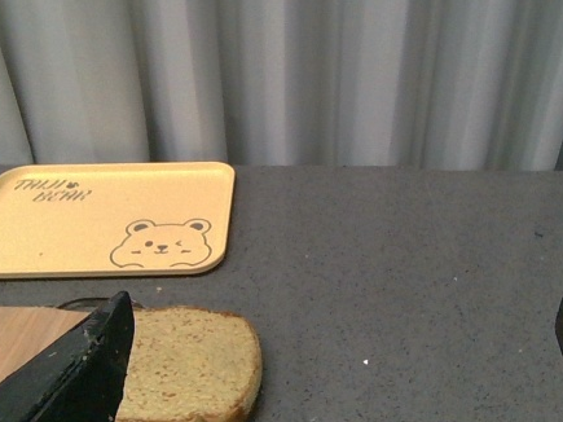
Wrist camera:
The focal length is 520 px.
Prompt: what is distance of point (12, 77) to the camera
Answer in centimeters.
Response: ~68.6 cm.

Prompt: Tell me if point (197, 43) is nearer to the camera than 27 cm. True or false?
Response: False.

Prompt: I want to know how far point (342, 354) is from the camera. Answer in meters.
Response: ~0.437 m.

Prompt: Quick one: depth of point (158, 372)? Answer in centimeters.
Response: ~39.2 cm.

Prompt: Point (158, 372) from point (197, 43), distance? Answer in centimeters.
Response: ~42.3 cm.

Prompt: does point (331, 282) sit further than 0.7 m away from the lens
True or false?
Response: False.

